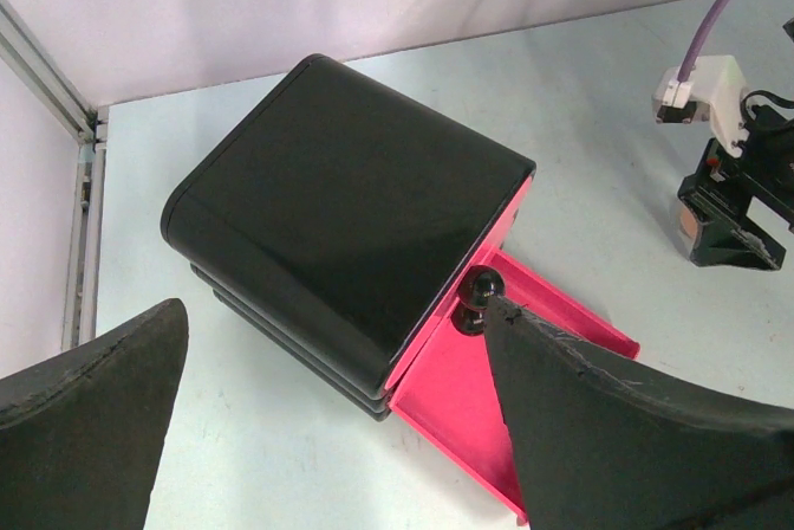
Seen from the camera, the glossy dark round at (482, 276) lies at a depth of 33.0 centimeters.
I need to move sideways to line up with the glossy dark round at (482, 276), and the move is 9.4 centimeters right.
